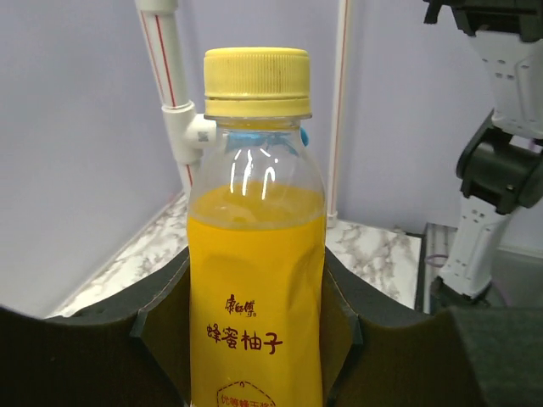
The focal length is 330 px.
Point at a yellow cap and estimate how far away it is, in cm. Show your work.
Position in the image: (251, 80)
Edges: (205, 82), (309, 82)
Apparent span = 309 − 205 = 104 px
Real span ≈ 2.8 cm
Depth = focal length × real span ÷ apparent span = 330 × 2.8 ÷ 104 = 8.9 cm
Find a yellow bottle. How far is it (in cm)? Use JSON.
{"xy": [257, 225], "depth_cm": 8.8}
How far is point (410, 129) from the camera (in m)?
0.766
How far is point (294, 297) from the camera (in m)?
0.093
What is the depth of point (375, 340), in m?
0.056
